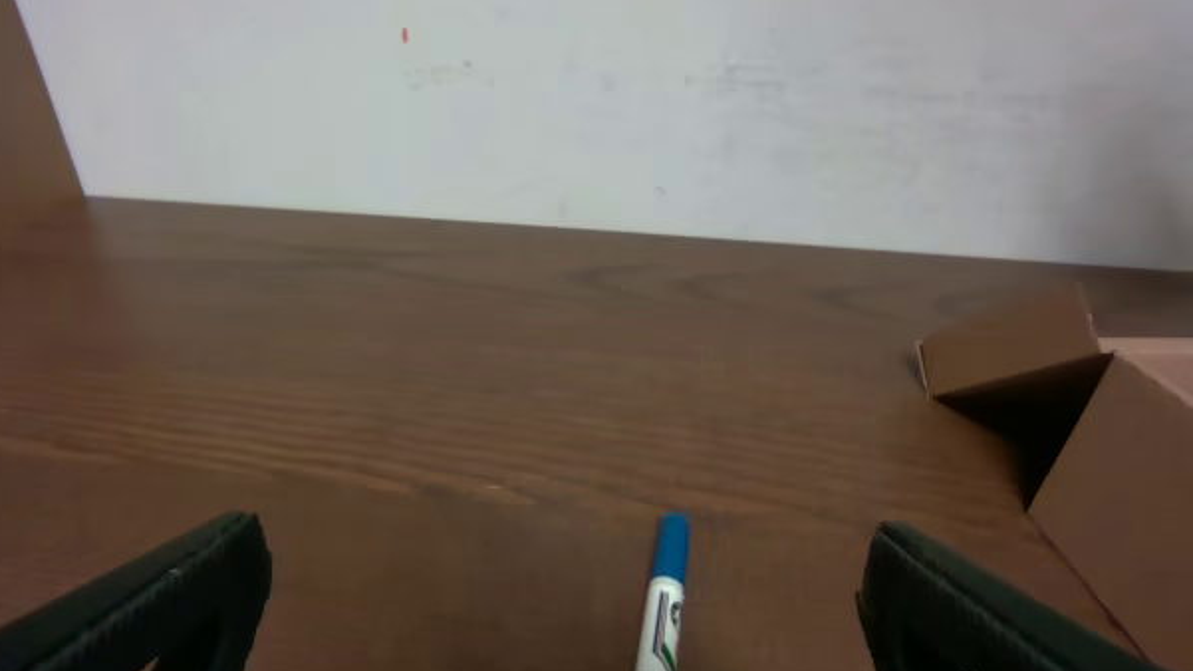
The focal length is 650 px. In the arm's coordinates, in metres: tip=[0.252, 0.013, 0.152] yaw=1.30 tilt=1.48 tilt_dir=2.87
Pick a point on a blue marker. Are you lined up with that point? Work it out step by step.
Blue marker: at (665, 590)
Spot straight below the gripper: below the picture
Offset right in the picture ≈ 0.048 m
Offset up in the picture ≈ 0.108 m
Picture right, in the arm's axes = (cos(yaw), sin(yaw)) = (cos(1.30), sin(1.30)) = (0.267, 0.964)
Picture up, in the arm's axes = (-sin(yaw), cos(yaw)) = (-0.964, 0.267)
Move = offset right × picture right + offset up × picture up = 0.048 × (0.267, 0.964) + 0.108 × (-0.964, 0.267) = (-0.091, 0.075) m
New position = tip + move = (0.252, 0.013) + (-0.091, 0.075) = (0.161, 0.088) m
Length of the move = √((-0.091)² + 0.075²) = 0.118 m
Lined up (within 0.02 m)? 0.118 ≥ 0.02, so no
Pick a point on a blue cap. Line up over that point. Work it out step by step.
Blue cap: at (673, 527)
Spot straight below the gripper: below the picture
Offset right in the picture ≈ 0.057 m
Offset up in the picture ≈ 0.149 m
Picture right, in the arm's axes = (cos(yaw), sin(yaw)) = (cos(1.30), sin(1.30)) = (0.267, 0.964)
Picture up, in the arm's axes = (-sin(yaw), cos(yaw)) = (-0.964, 0.267)
Move = offset right × picture right + offset up × picture up = 0.057 × (0.267, 0.964) + 0.149 × (-0.964, 0.267) = (-0.128, 0.095) m
New position = tip + move = (0.252, 0.013) + (-0.128, 0.095) = (0.124, 0.108) m
Length of the move = √((-0.128)² + 0.095²) = 0.159 m
Lined up already (within 0.02 m)? 0.159 ≥ 0.02, so no
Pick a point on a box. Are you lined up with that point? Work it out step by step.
Box: at (1120, 513)
Spot straight below the gripper: below the picture
Offset right in the picture ≈ 0.244 m
Offset up in the picture ≈ 0.131 m
Picture right, in the arm's axes = (cos(yaw), sin(yaw)) = (cos(1.30), sin(1.30)) = (0.267, 0.964)
Picture up, in the arm's axes = (-sin(yaw), cos(yaw)) = (-0.964, 0.267)
Move = offset right × picture right + offset up × picture up = 0.244 × (0.267, 0.964) + 0.131 × (-0.964, 0.267) = (-0.061, 0.270) m
New position = tip + move = (0.252, 0.013) + (-0.061, 0.270) = (0.191, 0.283) m
Length of the move = √((-0.061)² + 0.270²) = 0.277 m
Lined up (within 0.02 m)? 0.277 ≥ 0.02, so no
